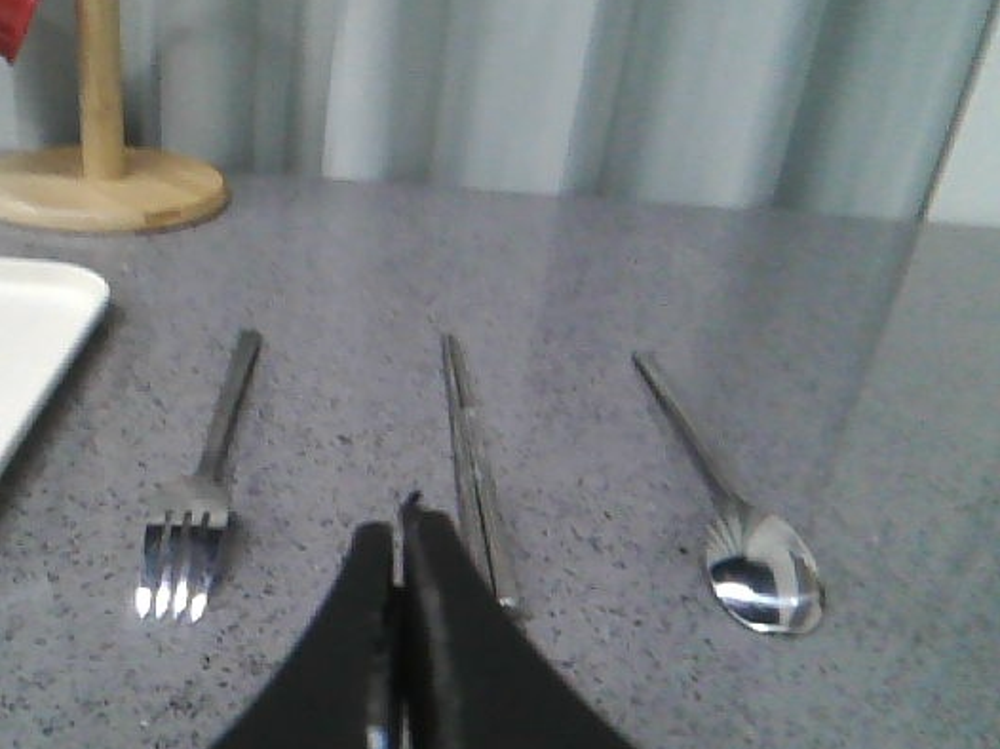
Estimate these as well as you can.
Question: Which would survive longer if the image were gradually cropped from the left: the spoon at [763, 573] or the fork at [185, 542]?
Answer: the spoon

Question: If the spoon at [763, 573] were pushed sideways until it fit snugly against the fork at [185, 542], which way would it travel in the photo, right or left?
Answer: left

